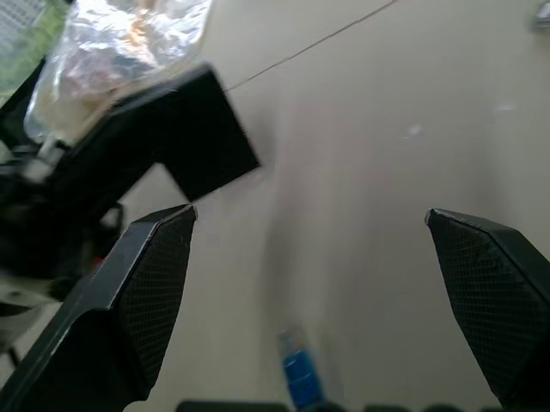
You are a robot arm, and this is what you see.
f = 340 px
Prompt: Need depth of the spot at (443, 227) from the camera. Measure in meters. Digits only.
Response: 0.093

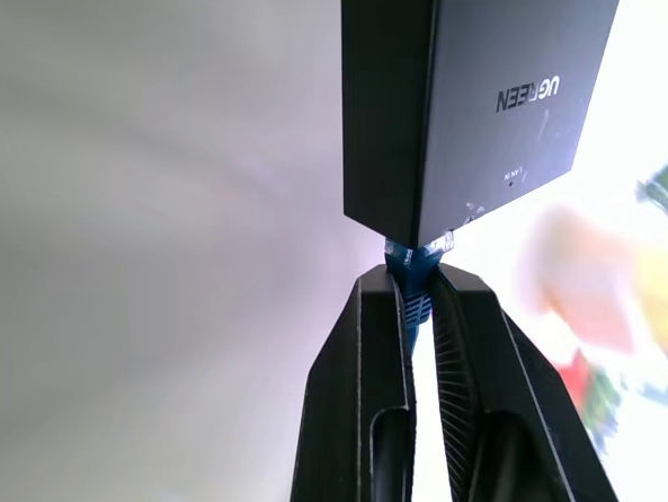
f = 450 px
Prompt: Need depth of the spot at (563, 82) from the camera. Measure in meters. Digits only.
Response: 0.083

